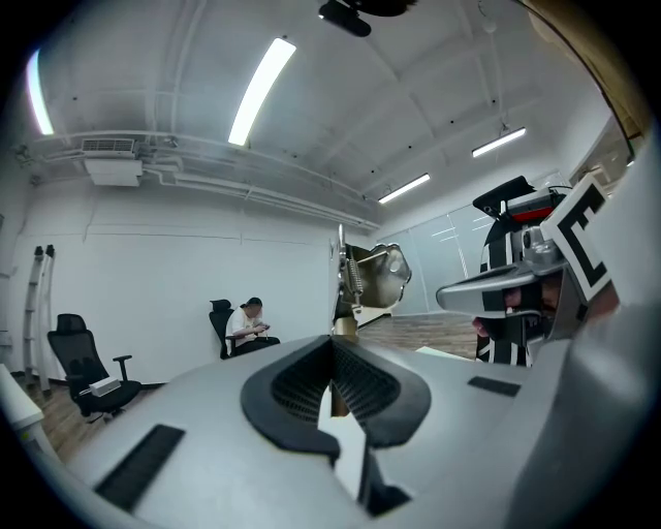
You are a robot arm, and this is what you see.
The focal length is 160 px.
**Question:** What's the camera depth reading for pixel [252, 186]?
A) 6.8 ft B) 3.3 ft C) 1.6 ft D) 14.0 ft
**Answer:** A

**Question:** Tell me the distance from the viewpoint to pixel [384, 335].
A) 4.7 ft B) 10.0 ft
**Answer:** B

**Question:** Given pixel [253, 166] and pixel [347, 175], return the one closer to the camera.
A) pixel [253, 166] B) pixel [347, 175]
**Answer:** A

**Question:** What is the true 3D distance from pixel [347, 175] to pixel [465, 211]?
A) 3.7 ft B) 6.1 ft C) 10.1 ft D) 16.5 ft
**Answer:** C

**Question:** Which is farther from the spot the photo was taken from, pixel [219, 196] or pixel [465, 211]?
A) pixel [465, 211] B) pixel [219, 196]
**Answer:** A

